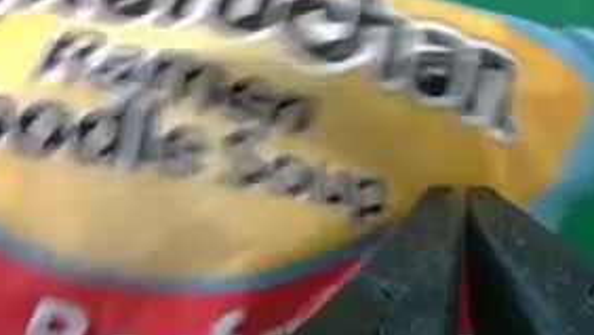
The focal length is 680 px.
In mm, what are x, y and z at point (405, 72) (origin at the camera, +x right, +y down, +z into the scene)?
(16, -14, 98)

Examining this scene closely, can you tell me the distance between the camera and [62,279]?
0.322ft

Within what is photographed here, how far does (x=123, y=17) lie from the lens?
0.10 metres

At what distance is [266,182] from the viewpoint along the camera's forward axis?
0.10m

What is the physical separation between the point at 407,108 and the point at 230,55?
0.03m

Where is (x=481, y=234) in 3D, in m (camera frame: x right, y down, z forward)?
(0.024, 0.009, 0.087)

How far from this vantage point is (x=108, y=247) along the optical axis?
97 millimetres

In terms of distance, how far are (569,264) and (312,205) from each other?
37mm

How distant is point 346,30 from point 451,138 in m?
0.02

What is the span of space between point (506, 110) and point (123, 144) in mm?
55

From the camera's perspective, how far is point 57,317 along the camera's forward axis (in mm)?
99

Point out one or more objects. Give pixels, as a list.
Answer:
- red band (173, 310)

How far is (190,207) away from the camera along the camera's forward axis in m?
0.10

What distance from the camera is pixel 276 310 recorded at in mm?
99

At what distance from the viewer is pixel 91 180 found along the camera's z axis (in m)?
0.10
